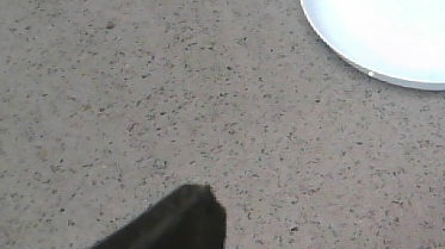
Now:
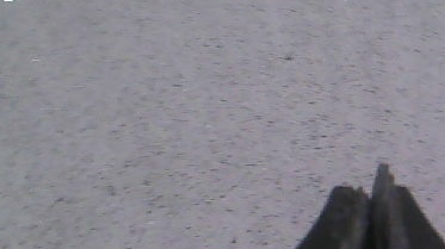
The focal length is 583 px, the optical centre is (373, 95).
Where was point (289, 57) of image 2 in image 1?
[111, 25]
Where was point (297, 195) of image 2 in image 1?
[145, 187]
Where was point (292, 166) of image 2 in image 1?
[135, 154]
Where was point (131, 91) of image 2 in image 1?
out of view
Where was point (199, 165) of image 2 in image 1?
[33, 176]
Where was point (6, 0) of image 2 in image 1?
out of view
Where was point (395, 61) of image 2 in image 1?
[228, 6]
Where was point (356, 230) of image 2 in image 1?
on the gripper
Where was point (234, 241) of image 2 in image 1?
out of view
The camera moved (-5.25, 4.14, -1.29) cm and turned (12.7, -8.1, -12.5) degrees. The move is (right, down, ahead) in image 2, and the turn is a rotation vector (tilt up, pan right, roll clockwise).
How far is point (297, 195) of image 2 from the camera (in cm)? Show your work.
Same point in image 1: (145, 187)
Lens distortion: small
With the camera's turn undone = (145, 187) rotated by (-12.7, 8.1, 12.5) degrees = (198, 273)
Shift in x = 198 - 297 = -99 px
Pixels from centre = 198 - 373 = -175 px
Depth = (focal length × move right - pixels from centre × move ahead) / shift = (583 × (-5.25) - (-175) × (-1.29)) / (-99) = (-3060.75 - 225.75) / (-99) = -3286.5 / (-99) = 33.2 cm
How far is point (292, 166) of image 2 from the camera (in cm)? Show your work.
Same point in image 1: (135, 154)
Lens distortion: small
With the camera's turn undone = (135, 154) rotated by (-12.7, 8.1, 12.5) degrees = (198, 238)
Shift in x = 198 - 292 = -94 px
Pixels from centre = 198 - 373 = -175 px
Depth = (focal length × move right - pixels from centre × move ahead) / shift = (583 × (-5.25) - (-175) × (-1.29)) / (-94) = (-3060.75 - 225.75) / (-94) = -3286.5 / (-94) = 35.0 cm
